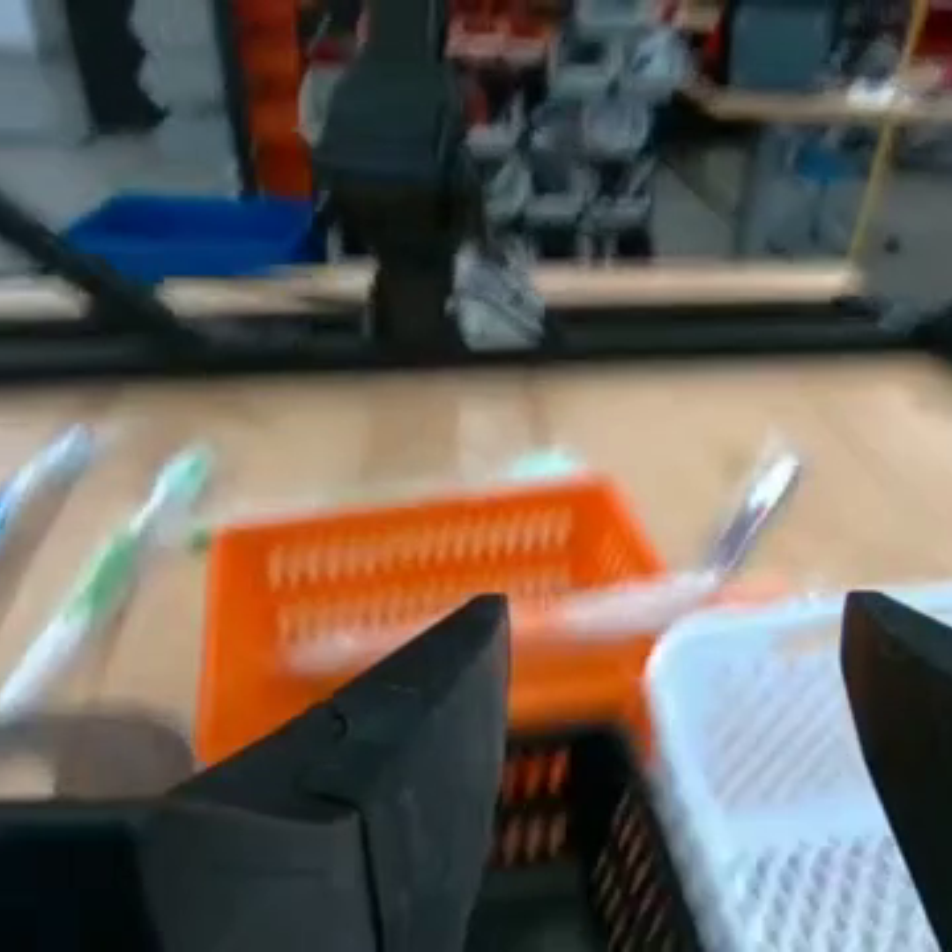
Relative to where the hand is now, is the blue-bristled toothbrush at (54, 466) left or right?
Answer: left
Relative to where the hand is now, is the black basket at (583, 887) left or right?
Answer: left
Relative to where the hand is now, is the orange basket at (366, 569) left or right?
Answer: left
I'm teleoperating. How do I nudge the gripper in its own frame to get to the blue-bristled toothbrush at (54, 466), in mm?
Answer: left 279, down 87 and forward 302
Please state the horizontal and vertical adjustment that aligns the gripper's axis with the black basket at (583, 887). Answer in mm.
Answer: left 13 and down 149
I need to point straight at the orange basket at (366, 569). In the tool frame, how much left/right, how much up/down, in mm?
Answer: left 98 and down 93
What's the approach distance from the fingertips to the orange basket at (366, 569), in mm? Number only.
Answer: 202
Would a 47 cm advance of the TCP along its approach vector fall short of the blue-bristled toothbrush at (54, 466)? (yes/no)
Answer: No
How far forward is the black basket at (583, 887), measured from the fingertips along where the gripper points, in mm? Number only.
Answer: 101
